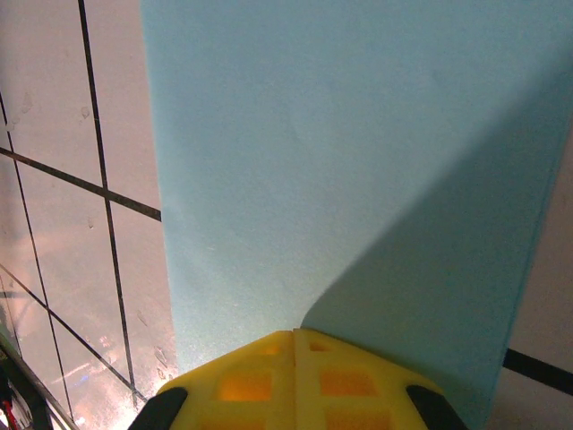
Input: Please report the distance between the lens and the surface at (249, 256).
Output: 9.7 centimeters.
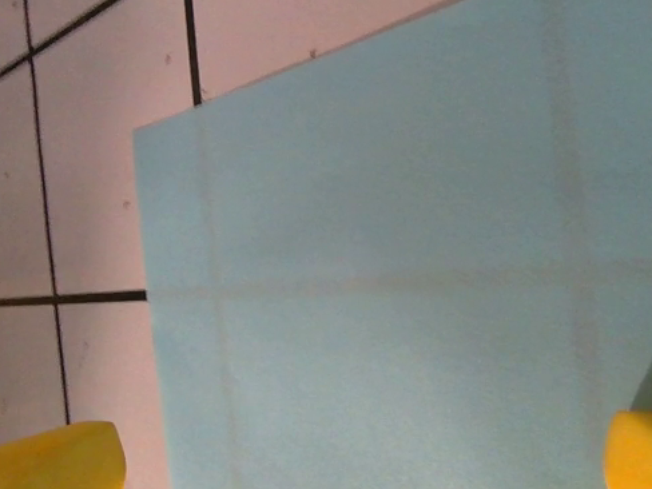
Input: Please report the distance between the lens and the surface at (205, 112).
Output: 15.5 centimeters.
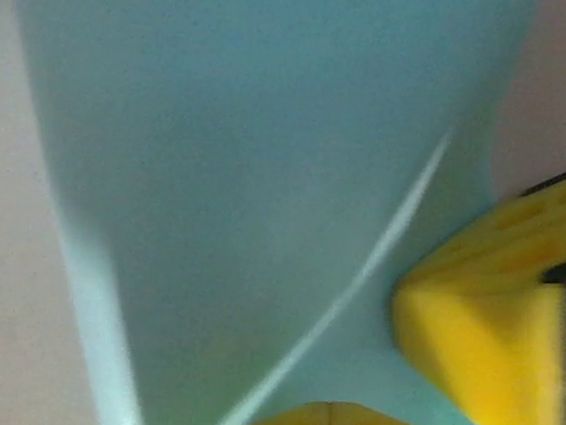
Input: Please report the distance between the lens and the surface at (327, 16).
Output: 10.5 centimeters.
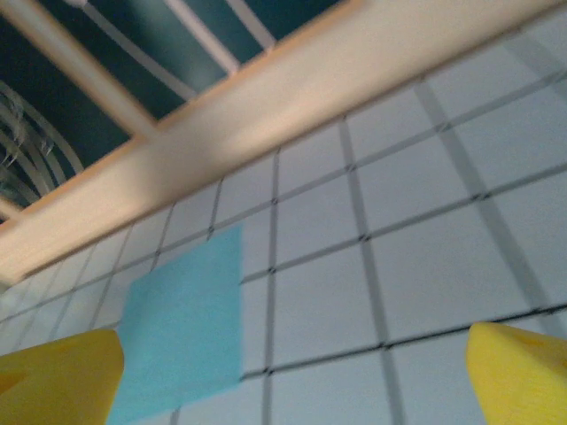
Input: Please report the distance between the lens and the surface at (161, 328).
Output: 39.5 centimeters.
